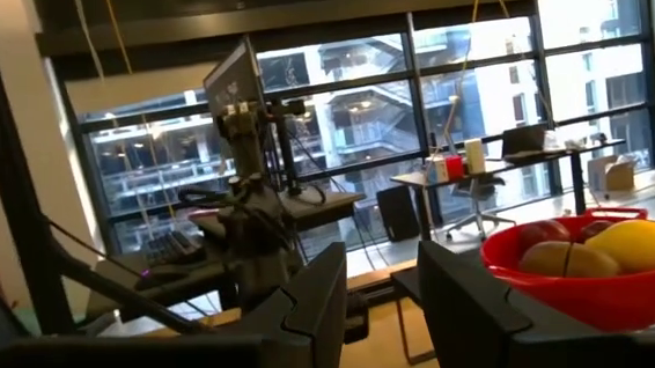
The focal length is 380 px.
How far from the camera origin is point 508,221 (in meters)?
3.465

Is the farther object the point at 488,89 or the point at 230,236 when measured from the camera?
the point at 488,89

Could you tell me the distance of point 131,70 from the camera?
3344 mm

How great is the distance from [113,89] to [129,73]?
0.617 ft

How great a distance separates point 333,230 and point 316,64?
161.7cm

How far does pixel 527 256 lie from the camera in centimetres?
26.8

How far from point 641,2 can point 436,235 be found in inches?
141.52

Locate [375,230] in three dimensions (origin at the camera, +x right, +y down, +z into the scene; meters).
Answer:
(0.496, 0.479, 3.817)

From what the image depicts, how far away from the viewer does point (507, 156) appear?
8.510ft

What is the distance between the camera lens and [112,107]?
3354 millimetres

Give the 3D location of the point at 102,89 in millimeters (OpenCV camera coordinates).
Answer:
(-1906, -800, 3324)

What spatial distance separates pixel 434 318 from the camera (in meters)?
0.088

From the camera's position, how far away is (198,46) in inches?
134.34

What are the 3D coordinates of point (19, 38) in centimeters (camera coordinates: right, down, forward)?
(-230.1, -108.5, 297.8)

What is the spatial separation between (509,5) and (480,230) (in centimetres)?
239.6

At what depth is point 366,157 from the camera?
3.773m

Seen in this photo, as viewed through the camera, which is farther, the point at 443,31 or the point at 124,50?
the point at 443,31

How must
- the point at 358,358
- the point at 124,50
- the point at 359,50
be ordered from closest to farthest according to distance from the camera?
the point at 358,358 < the point at 124,50 < the point at 359,50

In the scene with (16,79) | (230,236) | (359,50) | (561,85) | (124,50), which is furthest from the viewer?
(561,85)

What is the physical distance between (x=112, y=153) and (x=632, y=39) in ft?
18.230

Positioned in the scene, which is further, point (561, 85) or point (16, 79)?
point (561, 85)

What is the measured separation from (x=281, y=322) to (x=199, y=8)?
3.785m

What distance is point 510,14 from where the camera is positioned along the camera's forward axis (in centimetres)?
384.6
